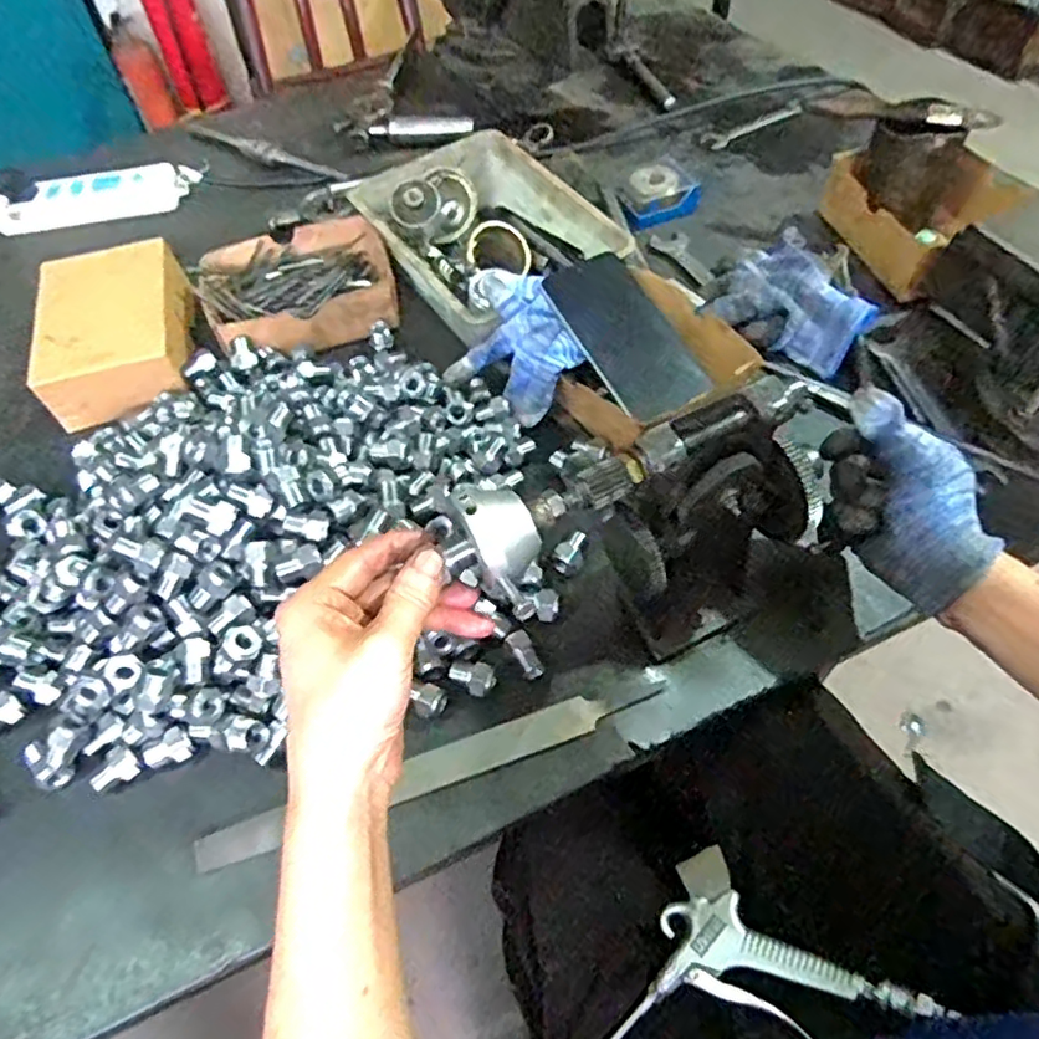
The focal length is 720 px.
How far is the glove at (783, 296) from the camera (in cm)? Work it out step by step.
Endpoints: (733, 262), (849, 354)
Real size ≈ 13.0 cm
Apparent size = √((849 − 733)² + (354 − 262)²) = 148 px
Distance from the camera = focal length × real size ÷ apparent size = 720 × 13.0 ÷ 148 = 63.2 cm
